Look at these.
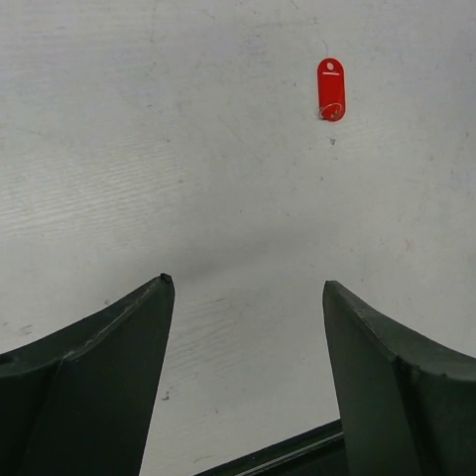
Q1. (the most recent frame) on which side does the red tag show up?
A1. right

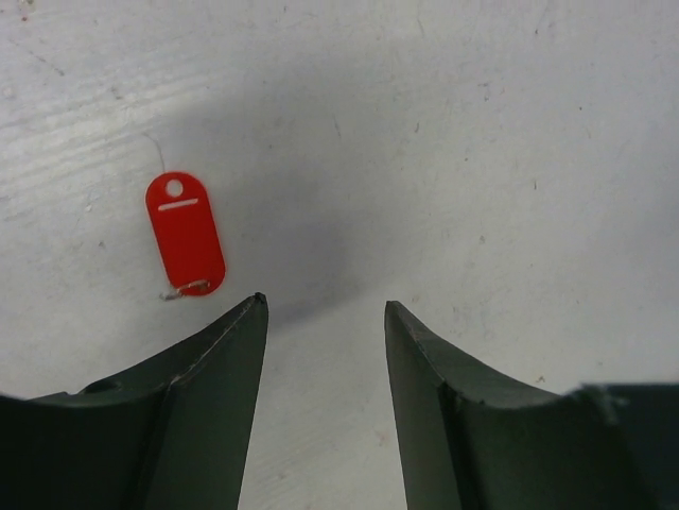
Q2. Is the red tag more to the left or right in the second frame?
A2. left

